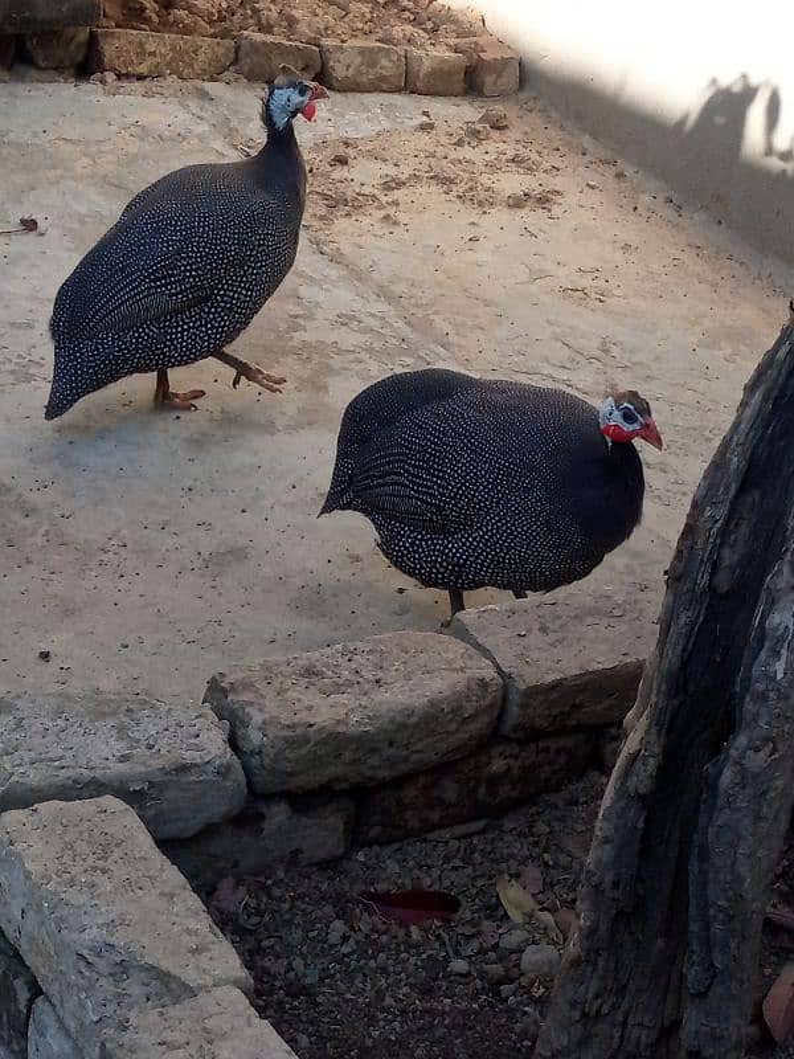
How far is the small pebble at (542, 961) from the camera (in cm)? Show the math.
Opposite edges: (520, 961), (558, 961)
Real size ≈ 6.7 cm
Size in pixels = 558 − 520 = 38 px
Focal length ≈ 1490 px
Distance = focal length × real size ÷ size in pixels = 1490 × 6.7 ÷ 38 = 262.7 cm
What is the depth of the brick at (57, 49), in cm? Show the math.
Opposite edges: (24, 47), (89, 40)
Real size ≈ 31.9 cm
Size in pixels = √((89 − 24)² + (47 − 40)²) = 65 px
Distance = focal length × real size ÷ size in pixels = 1490 × 31.9 ÷ 65 = 731.2 cm
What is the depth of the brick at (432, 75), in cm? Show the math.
Opposite edges: (405, 71), (466, 71)
Real size ≈ 31.4 cm
Size in pixels = 466 − 405 = 61 px
Distance = focal length × real size ÷ size in pixels = 1490 × 31.4 ÷ 61 = 767.0 cm
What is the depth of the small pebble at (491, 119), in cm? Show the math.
Opposite edges: (477, 121), (508, 121)
Real size ≈ 15.6 cm
Size in pixels = 508 − 477 = 31 px
Distance = focal length × real size ÷ size in pixels = 1490 × 15.6 ÷ 31 = 749.8 cm
